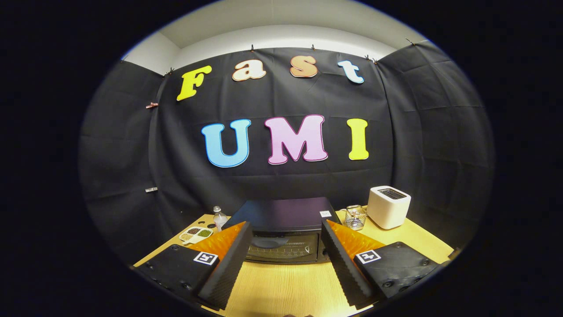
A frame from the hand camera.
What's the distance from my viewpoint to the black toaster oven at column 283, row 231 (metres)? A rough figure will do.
About 0.31m.

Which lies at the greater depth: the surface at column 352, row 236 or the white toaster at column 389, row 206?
The white toaster at column 389, row 206.

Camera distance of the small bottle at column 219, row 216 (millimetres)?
About 471mm.

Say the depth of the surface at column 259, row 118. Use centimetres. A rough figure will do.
About 78cm.

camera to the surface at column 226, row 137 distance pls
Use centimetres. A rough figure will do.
About 78cm.

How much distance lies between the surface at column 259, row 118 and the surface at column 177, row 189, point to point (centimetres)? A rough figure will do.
About 75cm.

